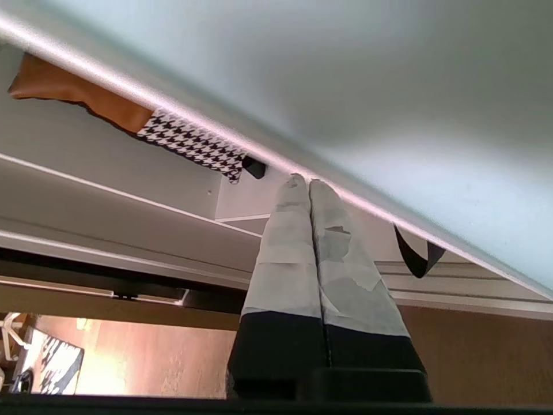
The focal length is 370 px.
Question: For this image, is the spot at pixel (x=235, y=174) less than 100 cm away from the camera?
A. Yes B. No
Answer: A.

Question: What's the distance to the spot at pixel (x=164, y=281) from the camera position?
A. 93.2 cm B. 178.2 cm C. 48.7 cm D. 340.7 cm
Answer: A.

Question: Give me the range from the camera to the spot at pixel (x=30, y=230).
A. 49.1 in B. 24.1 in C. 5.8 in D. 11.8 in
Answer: B.

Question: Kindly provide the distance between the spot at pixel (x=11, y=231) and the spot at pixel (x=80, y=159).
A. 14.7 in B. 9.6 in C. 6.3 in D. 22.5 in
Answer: C.

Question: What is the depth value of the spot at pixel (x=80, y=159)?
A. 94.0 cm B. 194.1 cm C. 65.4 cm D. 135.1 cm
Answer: C.

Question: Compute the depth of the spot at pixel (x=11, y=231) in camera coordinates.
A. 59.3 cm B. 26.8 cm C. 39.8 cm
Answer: A.

